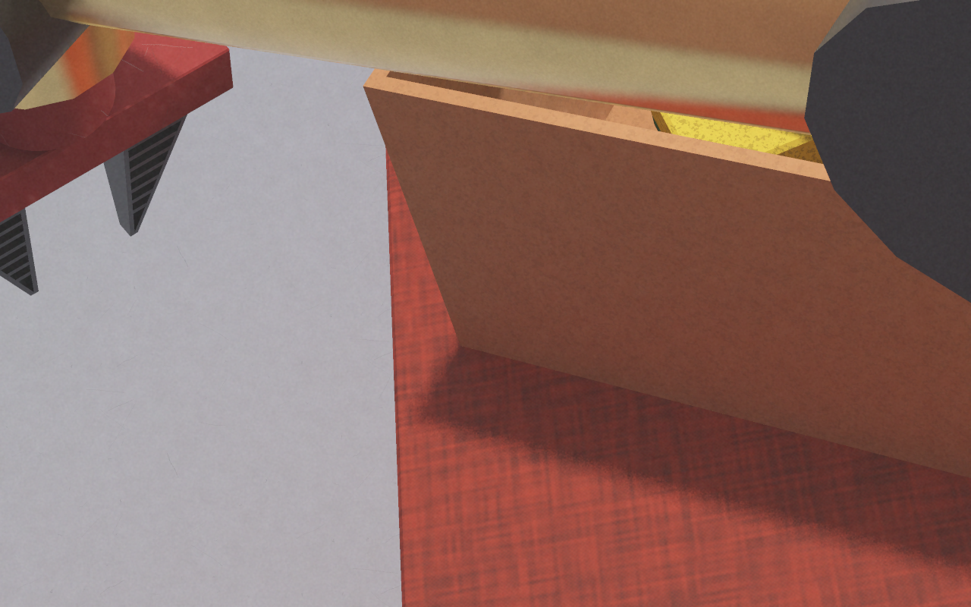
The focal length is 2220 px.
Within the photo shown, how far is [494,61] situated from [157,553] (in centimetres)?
150.8

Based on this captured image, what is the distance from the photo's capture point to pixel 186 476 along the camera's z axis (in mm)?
2112

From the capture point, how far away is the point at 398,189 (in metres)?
1.098

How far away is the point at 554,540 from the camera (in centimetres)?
94.2

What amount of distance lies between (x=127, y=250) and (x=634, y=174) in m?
1.531

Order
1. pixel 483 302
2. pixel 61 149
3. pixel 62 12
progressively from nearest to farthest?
pixel 62 12 < pixel 61 149 < pixel 483 302

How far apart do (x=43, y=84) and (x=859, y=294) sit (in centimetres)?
31.8

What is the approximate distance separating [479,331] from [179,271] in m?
1.322

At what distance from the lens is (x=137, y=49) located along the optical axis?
0.897m

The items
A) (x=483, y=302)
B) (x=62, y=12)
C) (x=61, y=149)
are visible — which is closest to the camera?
(x=62, y=12)

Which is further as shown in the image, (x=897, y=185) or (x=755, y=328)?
(x=755, y=328)

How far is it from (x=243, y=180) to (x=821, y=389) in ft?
4.930

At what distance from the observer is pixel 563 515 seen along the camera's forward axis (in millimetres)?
949

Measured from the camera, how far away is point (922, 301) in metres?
0.838

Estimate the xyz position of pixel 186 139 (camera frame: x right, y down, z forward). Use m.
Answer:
(-0.326, -0.178, 2.417)

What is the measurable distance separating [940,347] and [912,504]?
0.287 ft

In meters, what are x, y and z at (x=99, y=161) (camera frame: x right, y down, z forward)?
(-0.156, -0.057, 0.894)

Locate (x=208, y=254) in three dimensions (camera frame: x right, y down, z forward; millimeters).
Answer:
(-287, -51, 2296)

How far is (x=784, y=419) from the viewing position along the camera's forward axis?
3.102 ft

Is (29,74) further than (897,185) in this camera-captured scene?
Yes

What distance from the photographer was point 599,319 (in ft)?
3.121

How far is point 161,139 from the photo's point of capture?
3.062 feet

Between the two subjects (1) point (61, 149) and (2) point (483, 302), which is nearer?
(1) point (61, 149)
